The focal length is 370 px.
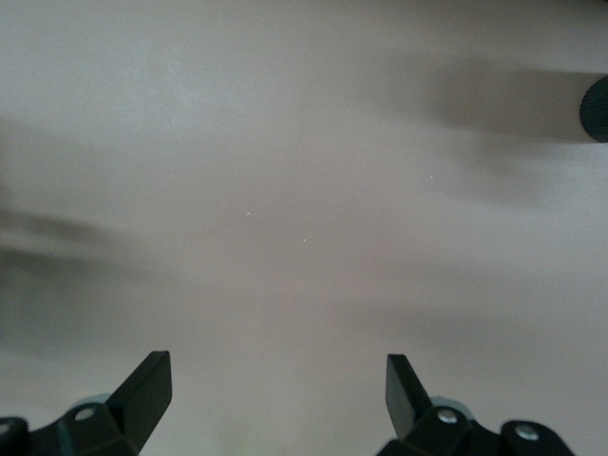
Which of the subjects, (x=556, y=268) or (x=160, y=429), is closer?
(x=556, y=268)

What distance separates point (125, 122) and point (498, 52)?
0.563 m

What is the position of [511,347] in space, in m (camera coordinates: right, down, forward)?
(0.337, 0.194, 0.600)

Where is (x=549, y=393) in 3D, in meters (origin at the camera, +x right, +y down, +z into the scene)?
(0.408, 0.276, 0.611)

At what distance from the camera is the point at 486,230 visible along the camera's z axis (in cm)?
56.9

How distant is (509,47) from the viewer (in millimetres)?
523

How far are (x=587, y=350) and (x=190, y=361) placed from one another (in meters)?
0.660

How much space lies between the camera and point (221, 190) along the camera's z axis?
57.5 centimetres

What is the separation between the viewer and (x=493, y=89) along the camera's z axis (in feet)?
1.750

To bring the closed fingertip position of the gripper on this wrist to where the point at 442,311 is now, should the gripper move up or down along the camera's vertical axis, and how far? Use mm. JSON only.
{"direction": "down", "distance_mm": 73}

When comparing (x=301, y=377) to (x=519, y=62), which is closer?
(x=519, y=62)

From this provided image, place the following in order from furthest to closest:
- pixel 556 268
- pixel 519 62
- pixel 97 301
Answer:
pixel 97 301, pixel 556 268, pixel 519 62

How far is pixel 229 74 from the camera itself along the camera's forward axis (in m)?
0.544

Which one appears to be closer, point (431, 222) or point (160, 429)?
point (431, 222)

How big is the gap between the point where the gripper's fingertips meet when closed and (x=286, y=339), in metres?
0.467

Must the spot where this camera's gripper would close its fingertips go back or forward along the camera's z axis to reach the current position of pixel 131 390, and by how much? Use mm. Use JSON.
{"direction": "back", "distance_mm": 44}

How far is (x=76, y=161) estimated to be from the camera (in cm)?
57.6

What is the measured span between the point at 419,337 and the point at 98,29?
68.9 cm

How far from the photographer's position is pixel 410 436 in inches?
3.88

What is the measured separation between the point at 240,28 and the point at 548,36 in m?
0.441

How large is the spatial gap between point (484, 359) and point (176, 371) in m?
0.523

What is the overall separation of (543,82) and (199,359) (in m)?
0.692

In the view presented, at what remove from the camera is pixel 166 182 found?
576mm

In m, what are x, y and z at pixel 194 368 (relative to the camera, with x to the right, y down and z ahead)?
(-0.193, 0.239, 0.630)

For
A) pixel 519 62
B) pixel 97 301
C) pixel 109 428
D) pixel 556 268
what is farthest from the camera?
pixel 97 301

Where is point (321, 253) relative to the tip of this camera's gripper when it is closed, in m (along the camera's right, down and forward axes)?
(0.035, -0.022, 0.422)

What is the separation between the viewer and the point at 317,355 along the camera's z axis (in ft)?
2.022
